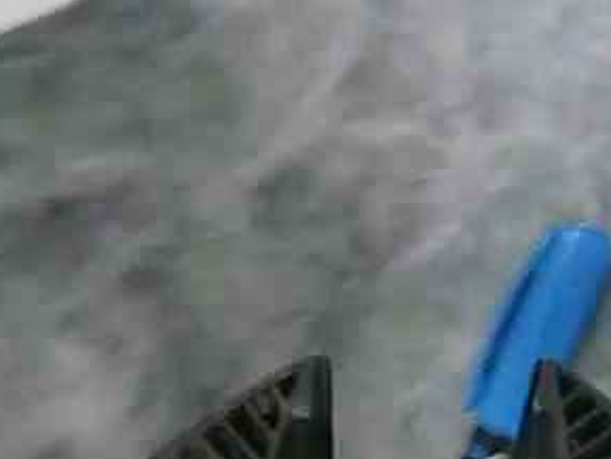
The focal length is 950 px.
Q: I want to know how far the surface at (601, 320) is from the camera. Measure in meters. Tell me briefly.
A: Roughly 0.173 m from the viewpoint.
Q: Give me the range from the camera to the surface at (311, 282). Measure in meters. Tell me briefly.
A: Maybe 0.187 m.
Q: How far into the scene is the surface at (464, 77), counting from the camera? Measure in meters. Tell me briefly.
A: I'd estimate 0.184 m.
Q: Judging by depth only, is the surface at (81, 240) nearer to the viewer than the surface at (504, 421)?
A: no
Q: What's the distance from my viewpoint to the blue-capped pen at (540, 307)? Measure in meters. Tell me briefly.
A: 0.170 m.
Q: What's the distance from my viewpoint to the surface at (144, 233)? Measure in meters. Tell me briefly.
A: Roughly 0.194 m.
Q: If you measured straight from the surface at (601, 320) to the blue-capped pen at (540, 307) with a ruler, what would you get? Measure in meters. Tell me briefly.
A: It's about 0.013 m.
